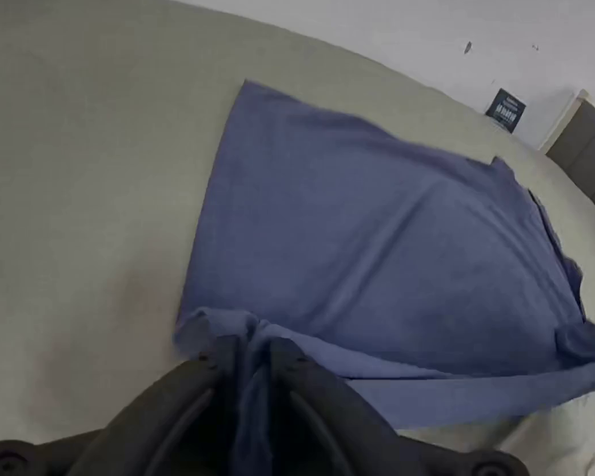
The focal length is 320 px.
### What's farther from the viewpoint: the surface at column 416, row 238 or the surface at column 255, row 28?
The surface at column 255, row 28.

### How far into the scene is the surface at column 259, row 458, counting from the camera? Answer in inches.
Approx. 3.5 in.

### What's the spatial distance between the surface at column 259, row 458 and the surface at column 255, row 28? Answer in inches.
Approx. 33.3 in.

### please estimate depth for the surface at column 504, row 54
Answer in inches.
Approx. 34.8 in.

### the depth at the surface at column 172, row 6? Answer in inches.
Approx. 24.8 in.

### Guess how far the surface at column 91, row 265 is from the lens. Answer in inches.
Approx. 7.7 in.

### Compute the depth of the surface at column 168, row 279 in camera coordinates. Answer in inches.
Approx. 8.5 in.

